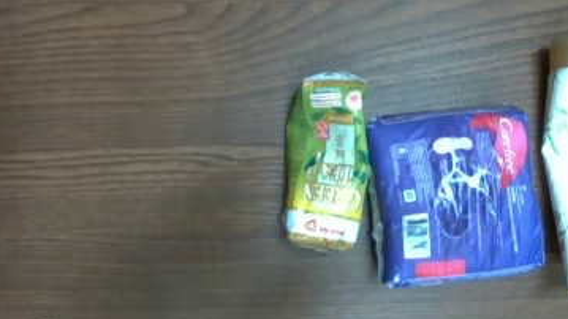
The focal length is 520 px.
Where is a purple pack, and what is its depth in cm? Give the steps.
Position in the image: (458, 232)
Endpoints: (448, 112), (462, 281)
Size in the image = √((462 − 448)² + (281 − 112)²) = 170 px
Actual size ≈ 12.5 cm
Distance from the camera = focal length × actual size / size in the image = 520 × 12.5 / 170 = 38.2 cm
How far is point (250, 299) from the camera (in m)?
0.426
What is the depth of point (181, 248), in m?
0.425
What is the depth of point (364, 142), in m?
0.392
